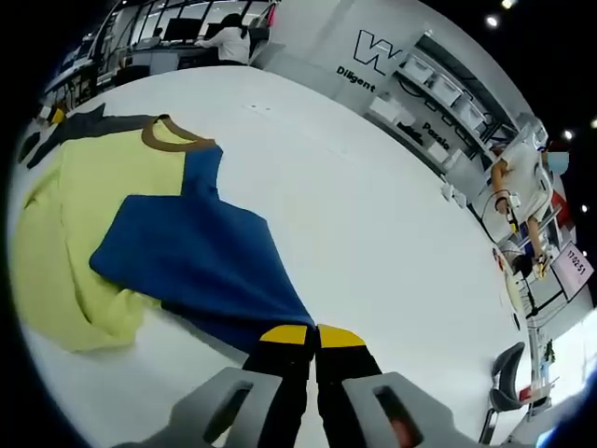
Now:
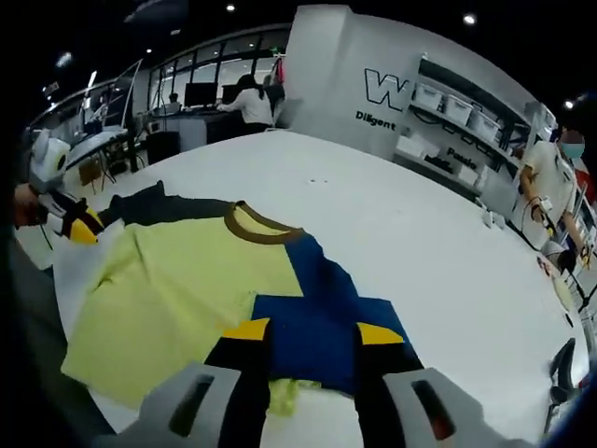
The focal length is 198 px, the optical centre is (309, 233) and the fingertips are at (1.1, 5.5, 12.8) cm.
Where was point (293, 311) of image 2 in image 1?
[160, 213]
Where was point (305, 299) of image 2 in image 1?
[177, 198]
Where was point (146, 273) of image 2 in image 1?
[58, 186]
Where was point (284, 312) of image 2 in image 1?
[146, 211]
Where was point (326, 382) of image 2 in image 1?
[167, 301]
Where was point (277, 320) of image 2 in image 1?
[131, 218]
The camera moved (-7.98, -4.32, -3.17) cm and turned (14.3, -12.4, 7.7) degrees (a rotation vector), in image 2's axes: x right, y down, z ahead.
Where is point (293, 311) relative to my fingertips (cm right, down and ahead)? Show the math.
Same point in image 1: (160, 213)
Lens distortion: too large to triangulate
Depth ~ 18.9 cm
Right of the camera ~ -1.6 cm
Down from the camera ~ 7.9 cm
From the fingertips = (right, down, depth) - fingertips = (-1.6, 7.9, 18.9) - (1.1, 5.5, 12.8) = (-2.7, 2.4, 6.1) cm
If I closed now, would that point be between the fingertips? no
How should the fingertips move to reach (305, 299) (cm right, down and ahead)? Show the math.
Same point in image 1: (177, 198)
Lens distortion: too large to triangulate
Depth ~ 20.3 cm
Right of the camera ~ -0.4 cm
Down from the camera ~ 7.0 cm
From the fingertips = (right, down, depth) - fingertips = (-0.4, 7.0, 20.3) - (1.1, 5.5, 12.8) = (-1.5, 1.5, 7.5) cm
If I closed now, would that point be between the fingertips? no
